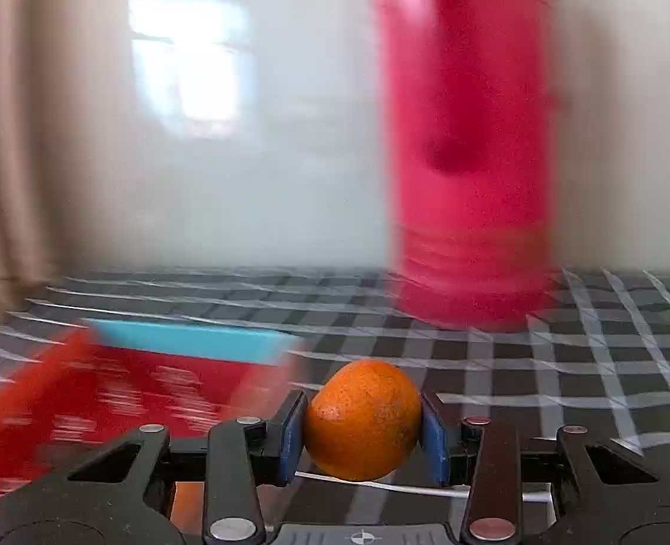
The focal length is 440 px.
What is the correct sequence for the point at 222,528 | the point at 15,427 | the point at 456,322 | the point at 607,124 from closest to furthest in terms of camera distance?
the point at 222,528 → the point at 15,427 → the point at 456,322 → the point at 607,124

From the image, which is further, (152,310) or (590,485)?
(152,310)

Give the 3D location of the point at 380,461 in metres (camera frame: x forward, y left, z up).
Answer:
(0.106, -0.011, -0.048)

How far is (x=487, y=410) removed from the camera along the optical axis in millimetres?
232

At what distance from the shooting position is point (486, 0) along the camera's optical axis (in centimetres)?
24.5

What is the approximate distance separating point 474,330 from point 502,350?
0.03 metres

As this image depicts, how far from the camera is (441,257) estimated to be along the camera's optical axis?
32.9 cm

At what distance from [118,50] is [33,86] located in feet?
0.67

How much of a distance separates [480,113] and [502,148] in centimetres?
3.1

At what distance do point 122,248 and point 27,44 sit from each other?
39.9 centimetres

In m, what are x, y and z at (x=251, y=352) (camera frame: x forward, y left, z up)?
(0.245, 0.047, -0.045)

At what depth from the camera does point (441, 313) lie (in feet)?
1.12

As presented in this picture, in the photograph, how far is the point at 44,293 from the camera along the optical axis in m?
0.53

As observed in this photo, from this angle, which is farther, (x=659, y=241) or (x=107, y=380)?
(x=659, y=241)

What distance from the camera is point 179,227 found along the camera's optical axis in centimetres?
56.2

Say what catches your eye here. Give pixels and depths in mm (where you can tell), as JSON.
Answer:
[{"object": "red cardboard box", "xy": [67, 406], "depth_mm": 251}, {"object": "small round orange fruit", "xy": [363, 428]}]

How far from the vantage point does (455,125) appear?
27.5 centimetres

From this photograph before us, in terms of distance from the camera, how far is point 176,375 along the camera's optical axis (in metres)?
0.27
